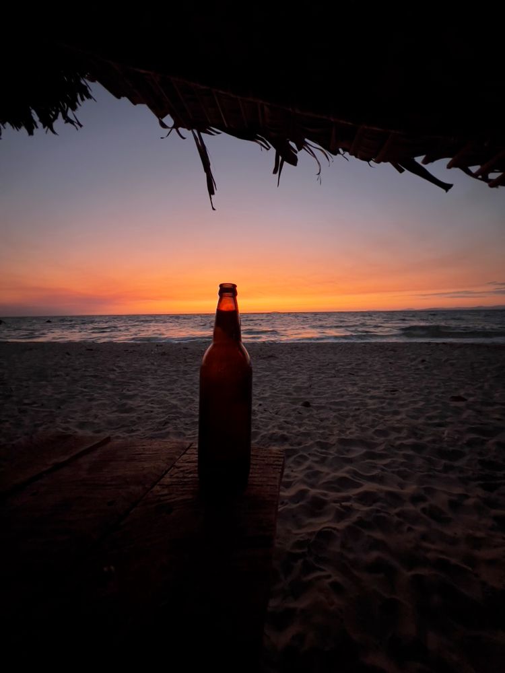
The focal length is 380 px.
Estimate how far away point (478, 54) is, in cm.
41.4
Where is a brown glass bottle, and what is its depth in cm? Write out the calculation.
Location: (224, 404)
Opposite edges: (222, 492), (228, 282)
Size in the image = √((228 - 222)² + (492 - 282)²) = 210 px
Physical size ≈ 28.0 cm
Depth = focal length × physical size / size in the image = 380 × 28.0 / 210 = 50.7 cm
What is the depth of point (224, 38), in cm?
43.7
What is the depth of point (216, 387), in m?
0.501
